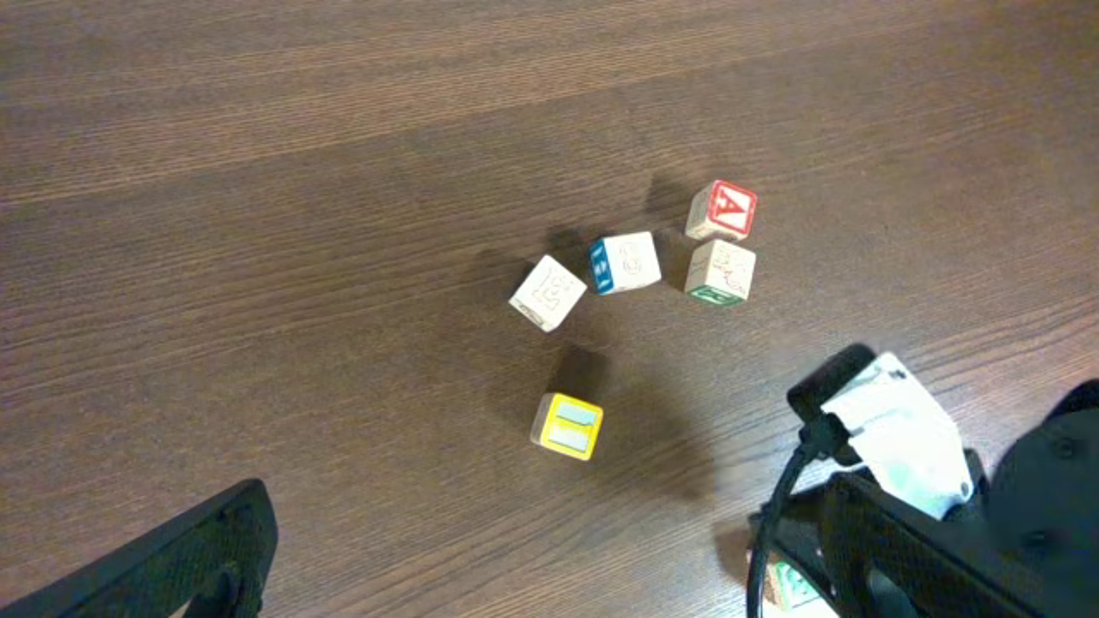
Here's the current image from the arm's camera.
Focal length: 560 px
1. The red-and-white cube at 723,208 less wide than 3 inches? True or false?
True
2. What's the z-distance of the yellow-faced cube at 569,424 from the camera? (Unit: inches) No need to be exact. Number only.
12
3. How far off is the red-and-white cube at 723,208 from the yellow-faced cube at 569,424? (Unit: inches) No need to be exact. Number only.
7
